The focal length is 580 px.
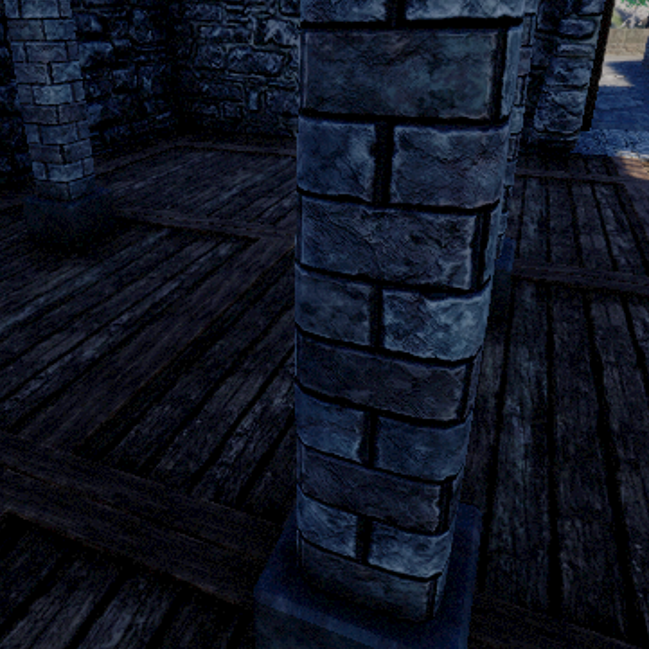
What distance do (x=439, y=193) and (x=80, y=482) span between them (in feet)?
6.60

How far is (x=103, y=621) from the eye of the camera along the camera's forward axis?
1.92 metres

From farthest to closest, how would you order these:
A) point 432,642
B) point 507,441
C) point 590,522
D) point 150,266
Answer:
1. point 150,266
2. point 507,441
3. point 590,522
4. point 432,642

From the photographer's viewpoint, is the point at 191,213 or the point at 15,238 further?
the point at 191,213

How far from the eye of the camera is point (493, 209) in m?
1.05

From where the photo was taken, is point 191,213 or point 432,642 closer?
point 432,642

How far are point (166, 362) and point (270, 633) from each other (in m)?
1.77

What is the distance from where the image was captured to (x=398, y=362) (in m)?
1.19

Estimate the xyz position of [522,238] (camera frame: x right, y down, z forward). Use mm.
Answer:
(1668, -773, 4998)

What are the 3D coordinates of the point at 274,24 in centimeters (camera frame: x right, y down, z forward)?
(-75, -450, 803)

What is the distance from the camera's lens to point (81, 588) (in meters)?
2.01

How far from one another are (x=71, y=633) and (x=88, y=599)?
0.11 m

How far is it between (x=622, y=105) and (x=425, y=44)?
12990 millimetres

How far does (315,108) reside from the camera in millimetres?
1007

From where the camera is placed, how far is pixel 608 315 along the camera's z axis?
382cm

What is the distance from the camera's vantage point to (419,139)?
0.97 meters

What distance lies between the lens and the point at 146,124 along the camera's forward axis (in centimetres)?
817

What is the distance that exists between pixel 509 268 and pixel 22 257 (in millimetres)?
3627

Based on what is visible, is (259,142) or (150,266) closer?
(150,266)

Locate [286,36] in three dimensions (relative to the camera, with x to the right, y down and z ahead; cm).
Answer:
(-57, -431, 807)

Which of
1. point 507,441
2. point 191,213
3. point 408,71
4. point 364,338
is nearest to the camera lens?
point 408,71

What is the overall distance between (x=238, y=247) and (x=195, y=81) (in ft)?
18.1

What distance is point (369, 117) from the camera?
98 centimetres
